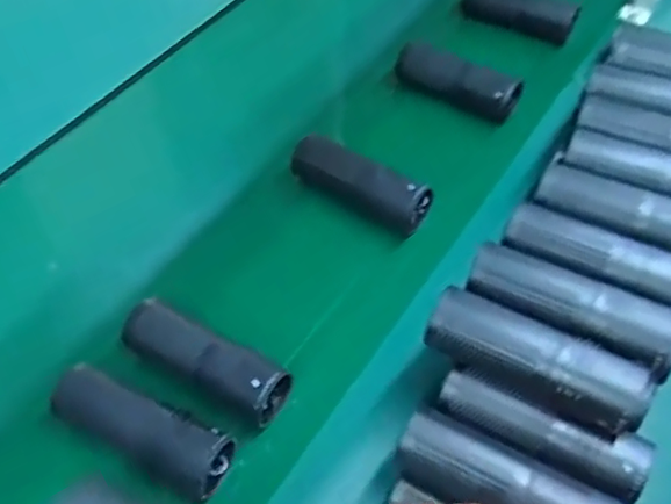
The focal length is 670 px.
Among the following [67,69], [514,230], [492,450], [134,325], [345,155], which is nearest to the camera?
[492,450]

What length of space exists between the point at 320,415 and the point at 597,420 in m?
0.261

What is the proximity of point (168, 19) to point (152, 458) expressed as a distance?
74.0cm

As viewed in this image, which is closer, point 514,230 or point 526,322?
point 526,322

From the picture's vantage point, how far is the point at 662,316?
1.731 feet

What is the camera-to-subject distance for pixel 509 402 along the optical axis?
53.6 cm

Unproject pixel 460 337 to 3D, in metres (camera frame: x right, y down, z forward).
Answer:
(0.099, 0.067, 0.533)

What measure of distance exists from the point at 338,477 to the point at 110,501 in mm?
234

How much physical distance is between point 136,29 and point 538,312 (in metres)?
0.825

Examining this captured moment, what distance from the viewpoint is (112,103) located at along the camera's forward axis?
97.4 cm

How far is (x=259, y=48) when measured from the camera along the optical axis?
1118mm

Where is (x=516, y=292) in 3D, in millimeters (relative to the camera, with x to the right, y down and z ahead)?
(147, 33, 548)

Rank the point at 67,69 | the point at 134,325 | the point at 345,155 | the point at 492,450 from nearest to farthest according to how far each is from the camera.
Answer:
the point at 492,450, the point at 134,325, the point at 345,155, the point at 67,69

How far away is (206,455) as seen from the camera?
1.906ft

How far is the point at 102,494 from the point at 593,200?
468 mm

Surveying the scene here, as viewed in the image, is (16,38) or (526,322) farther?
(16,38)

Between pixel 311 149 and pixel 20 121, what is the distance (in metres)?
0.509

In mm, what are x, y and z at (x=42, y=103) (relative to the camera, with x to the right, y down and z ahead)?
(-450, -227, 1036)

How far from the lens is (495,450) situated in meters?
0.516

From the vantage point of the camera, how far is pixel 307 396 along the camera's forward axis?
0.663 metres

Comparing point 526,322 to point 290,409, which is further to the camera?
point 290,409

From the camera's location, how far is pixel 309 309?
0.686 meters

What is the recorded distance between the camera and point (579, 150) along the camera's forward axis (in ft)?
2.090
